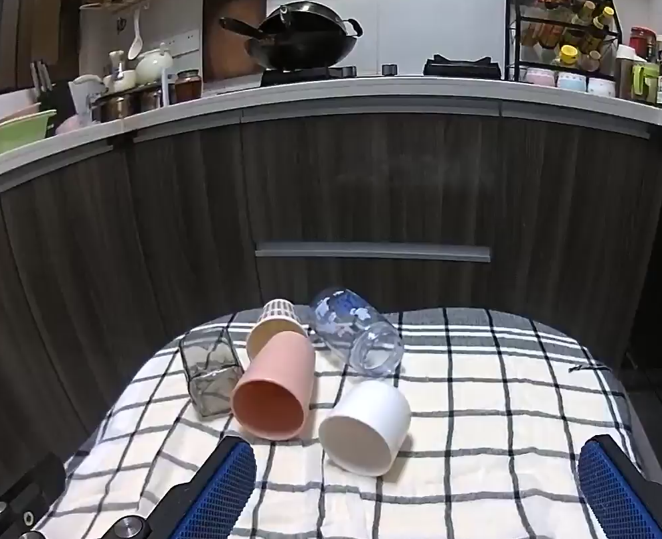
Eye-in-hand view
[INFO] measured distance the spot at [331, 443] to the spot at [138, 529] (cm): 28
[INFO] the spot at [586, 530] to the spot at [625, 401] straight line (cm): 19
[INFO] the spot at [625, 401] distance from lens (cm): 35
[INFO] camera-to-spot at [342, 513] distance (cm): 29
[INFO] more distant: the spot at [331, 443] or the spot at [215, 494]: spot at [331, 443]
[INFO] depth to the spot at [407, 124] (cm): 85
